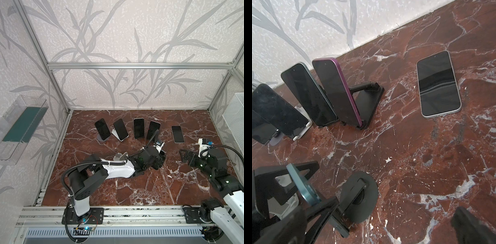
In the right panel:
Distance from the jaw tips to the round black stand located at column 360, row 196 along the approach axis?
14.0 cm

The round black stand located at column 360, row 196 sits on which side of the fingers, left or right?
Left

